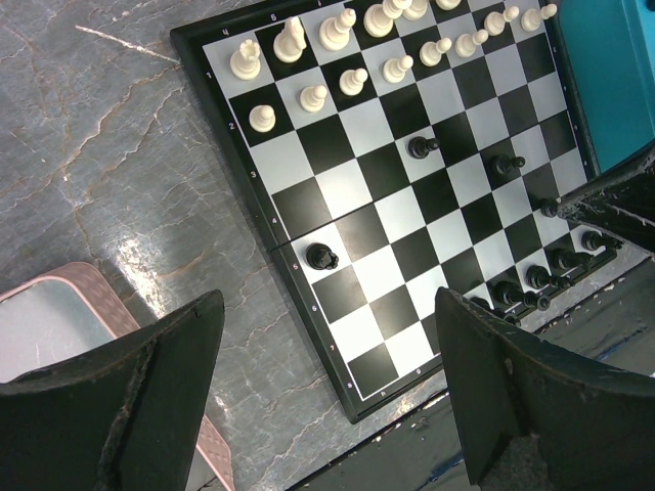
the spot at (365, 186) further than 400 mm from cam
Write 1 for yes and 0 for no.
0

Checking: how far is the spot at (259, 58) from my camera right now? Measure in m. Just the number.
0.245

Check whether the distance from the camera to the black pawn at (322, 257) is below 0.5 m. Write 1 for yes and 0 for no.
1

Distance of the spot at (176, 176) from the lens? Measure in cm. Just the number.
25.2

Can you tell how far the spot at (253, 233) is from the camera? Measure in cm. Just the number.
27.0

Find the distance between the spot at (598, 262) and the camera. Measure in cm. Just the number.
35.0

